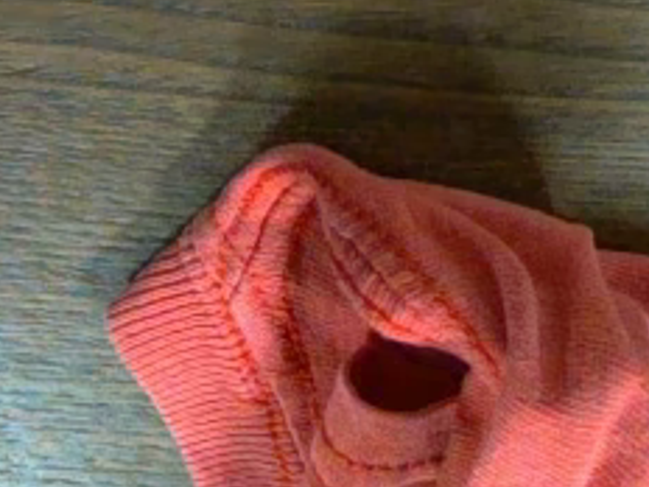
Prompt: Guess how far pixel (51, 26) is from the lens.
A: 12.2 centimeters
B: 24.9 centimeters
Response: A

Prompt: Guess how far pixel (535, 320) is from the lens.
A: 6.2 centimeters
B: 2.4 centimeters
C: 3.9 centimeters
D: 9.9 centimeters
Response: D

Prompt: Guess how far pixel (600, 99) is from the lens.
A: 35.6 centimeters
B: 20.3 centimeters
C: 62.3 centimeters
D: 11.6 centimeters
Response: D

